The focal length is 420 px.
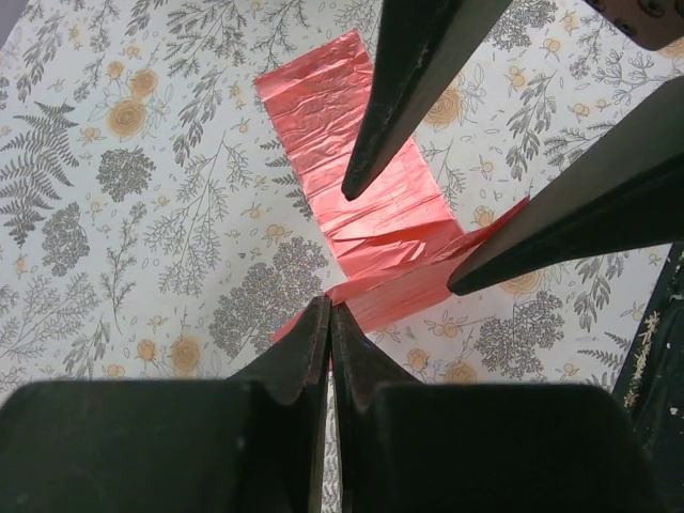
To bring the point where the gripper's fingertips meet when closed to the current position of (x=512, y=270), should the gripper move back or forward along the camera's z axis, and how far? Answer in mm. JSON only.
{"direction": "back", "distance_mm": 44}

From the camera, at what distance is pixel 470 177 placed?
0.382 metres

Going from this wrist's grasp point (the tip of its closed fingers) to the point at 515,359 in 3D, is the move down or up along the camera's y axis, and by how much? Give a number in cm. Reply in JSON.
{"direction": "down", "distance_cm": 6.7}

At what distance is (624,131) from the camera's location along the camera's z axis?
9.6 cm

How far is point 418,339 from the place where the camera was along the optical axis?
1.207 ft

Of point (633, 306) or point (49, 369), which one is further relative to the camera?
point (49, 369)

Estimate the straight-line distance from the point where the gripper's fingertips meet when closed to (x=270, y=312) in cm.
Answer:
24.5

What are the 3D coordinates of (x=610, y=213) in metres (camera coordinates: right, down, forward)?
(0.052, -0.009, 0.078)

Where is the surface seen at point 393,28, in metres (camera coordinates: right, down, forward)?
(0.012, -0.046, 0.082)

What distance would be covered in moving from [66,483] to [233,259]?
1.232ft

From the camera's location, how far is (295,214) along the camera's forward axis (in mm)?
396

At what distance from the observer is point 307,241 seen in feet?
1.283

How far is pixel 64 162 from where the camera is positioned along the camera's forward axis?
0.432 metres

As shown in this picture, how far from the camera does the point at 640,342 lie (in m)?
0.350

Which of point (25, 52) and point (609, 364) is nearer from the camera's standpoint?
point (609, 364)

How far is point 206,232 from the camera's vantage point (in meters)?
0.404

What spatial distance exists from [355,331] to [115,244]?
1.232 feet

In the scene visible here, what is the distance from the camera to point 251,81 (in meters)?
0.419

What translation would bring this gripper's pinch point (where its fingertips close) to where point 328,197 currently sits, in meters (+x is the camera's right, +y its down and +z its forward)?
(-0.003, -0.077, 0.244)

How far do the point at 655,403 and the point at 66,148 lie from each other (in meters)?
0.603

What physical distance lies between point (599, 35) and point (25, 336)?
62.3 cm

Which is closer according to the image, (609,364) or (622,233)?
(622,233)

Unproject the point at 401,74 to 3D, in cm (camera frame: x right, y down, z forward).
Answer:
(1.4, -3.9, 8.8)

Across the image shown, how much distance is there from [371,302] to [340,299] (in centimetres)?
3.0

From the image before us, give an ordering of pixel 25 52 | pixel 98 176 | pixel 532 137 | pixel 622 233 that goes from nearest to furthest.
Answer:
pixel 622 233, pixel 532 137, pixel 98 176, pixel 25 52

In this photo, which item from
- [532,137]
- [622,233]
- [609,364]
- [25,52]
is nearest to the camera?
[622,233]

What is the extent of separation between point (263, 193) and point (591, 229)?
1.132ft
